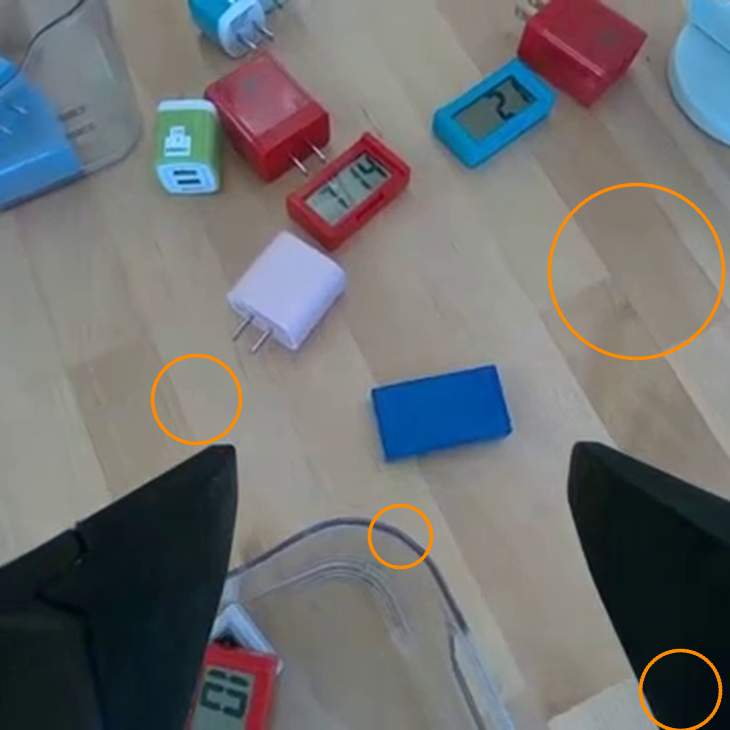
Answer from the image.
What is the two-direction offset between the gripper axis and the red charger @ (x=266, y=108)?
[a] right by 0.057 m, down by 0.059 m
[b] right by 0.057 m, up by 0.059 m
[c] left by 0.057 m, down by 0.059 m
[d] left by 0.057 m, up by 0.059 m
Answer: d
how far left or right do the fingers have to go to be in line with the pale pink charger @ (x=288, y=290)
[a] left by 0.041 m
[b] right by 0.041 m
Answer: a
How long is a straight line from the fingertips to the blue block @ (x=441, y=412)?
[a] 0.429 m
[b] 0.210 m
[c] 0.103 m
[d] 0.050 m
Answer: b
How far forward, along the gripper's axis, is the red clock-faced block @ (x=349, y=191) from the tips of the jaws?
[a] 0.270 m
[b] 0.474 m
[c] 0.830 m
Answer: a
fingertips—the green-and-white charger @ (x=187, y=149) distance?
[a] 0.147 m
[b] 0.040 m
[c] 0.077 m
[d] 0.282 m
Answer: d
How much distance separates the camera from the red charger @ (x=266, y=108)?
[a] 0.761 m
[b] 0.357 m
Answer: b
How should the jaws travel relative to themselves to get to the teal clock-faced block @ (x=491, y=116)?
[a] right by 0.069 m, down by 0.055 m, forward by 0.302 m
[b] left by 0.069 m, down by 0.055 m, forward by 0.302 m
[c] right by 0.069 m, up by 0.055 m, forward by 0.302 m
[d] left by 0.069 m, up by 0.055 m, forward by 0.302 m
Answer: c
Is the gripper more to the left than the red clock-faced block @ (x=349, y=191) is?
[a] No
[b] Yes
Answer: a
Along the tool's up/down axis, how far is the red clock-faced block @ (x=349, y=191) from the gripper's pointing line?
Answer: Up by 0.017 m.
